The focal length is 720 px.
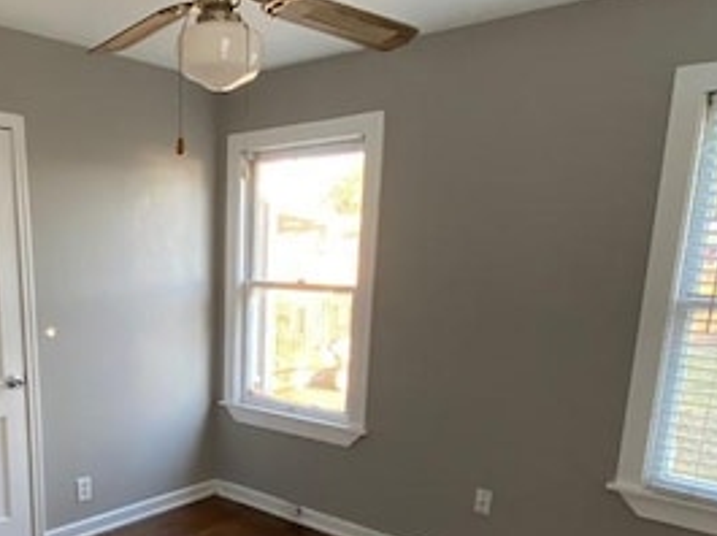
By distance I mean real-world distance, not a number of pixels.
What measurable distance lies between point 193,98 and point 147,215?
69 centimetres

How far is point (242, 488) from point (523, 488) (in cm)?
171

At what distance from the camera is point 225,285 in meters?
4.13

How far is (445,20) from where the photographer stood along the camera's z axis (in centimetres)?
330

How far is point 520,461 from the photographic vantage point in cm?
318

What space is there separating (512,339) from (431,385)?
0.43m

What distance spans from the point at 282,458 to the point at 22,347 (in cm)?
156

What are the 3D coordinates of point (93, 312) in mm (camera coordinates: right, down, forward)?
(-1336, 219, 3468)

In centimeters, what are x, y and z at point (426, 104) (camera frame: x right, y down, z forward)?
(25, -67, 347)

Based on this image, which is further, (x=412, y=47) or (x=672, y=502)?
(x=412, y=47)

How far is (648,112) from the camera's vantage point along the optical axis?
117 inches

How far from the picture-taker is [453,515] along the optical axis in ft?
11.0

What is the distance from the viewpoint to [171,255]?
153 inches

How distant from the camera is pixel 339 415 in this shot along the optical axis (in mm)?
3743

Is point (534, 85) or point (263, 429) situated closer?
point (534, 85)

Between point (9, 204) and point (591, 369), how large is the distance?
2541 mm

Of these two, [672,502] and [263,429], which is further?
[263,429]

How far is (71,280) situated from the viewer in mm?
3364

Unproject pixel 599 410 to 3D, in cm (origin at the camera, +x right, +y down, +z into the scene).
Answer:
(92, 59, 302)

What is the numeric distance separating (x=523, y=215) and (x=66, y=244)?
6.68ft

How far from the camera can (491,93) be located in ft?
10.8
